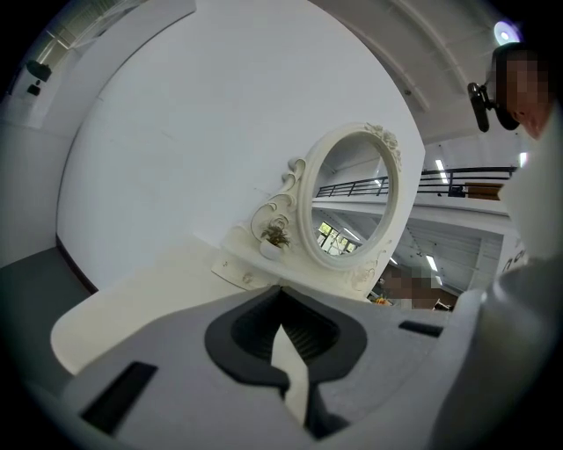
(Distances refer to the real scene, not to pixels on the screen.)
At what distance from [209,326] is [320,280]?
53.8cm

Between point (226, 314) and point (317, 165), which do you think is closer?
point (226, 314)

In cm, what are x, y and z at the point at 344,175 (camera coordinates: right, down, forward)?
(28.6, -21.0, 54.7)

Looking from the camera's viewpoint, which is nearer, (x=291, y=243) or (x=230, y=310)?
(x=230, y=310)

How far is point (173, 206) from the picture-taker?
1.239 ft

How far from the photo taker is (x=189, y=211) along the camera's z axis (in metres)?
0.394

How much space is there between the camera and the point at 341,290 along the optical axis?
0.537 meters

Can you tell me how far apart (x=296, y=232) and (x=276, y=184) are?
182 mm

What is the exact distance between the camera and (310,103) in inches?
16.14

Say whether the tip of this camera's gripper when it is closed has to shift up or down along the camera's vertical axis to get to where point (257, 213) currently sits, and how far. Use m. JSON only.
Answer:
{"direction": "up", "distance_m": 0.081}

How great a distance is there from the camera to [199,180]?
1.268 ft

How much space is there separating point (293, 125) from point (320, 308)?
0.530m

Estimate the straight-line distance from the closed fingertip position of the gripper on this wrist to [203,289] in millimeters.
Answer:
228

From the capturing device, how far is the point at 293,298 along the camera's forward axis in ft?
0.286

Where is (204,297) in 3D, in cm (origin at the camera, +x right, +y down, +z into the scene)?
(-15.0, 14.9, 21.8)

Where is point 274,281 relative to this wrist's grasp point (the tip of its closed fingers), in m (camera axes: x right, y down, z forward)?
(-0.024, 0.110, 0.232)

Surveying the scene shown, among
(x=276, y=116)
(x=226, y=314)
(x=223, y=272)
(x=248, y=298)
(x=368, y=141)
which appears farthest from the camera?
(x=368, y=141)

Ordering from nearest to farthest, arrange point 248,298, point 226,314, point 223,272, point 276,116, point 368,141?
point 226,314 → point 248,298 → point 223,272 → point 276,116 → point 368,141

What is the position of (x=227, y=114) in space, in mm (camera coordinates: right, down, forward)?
(-184, -370, 365)

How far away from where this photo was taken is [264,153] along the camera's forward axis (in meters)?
0.417

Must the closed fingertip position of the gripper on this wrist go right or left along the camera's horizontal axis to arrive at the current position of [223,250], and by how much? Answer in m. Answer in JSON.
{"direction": "left", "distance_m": 0.146}

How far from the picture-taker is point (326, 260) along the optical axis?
1.604 feet

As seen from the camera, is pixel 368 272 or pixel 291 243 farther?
pixel 368 272

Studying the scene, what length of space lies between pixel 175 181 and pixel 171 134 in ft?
0.588

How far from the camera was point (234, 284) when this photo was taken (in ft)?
1.011

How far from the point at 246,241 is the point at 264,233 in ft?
0.226

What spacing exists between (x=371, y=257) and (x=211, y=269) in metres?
0.660
